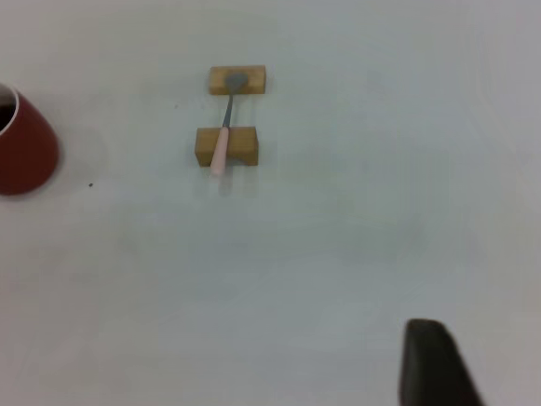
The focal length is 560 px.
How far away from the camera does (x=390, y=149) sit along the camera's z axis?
0.580 metres

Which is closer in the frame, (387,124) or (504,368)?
(504,368)

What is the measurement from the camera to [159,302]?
514 millimetres

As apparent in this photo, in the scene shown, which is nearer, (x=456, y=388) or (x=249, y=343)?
(x=456, y=388)

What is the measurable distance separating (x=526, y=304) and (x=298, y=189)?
0.230m

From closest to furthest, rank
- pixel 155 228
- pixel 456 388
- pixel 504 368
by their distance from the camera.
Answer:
1. pixel 456 388
2. pixel 504 368
3. pixel 155 228

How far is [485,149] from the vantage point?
574 millimetres

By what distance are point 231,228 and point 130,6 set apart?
0.327 metres

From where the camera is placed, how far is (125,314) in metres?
0.511

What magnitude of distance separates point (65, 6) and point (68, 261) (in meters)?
0.339

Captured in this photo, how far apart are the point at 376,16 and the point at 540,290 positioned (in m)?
0.357

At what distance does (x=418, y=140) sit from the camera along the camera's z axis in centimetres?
58.3

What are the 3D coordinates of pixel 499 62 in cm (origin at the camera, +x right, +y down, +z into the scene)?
(25.1, -15.4, 62.6)

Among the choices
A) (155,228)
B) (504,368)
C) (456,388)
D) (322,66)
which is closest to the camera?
(456,388)

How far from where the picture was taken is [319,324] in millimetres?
498

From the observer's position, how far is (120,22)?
2.225 feet

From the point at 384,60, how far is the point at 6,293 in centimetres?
45.4

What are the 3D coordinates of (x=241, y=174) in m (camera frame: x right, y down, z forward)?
(-0.029, -0.029, 0.573)

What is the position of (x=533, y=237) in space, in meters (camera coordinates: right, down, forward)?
(0.243, 0.032, 0.528)

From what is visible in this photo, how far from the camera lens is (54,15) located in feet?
2.259

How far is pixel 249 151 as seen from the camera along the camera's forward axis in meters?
0.559

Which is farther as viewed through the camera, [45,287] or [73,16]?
[73,16]

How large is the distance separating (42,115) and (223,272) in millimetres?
246
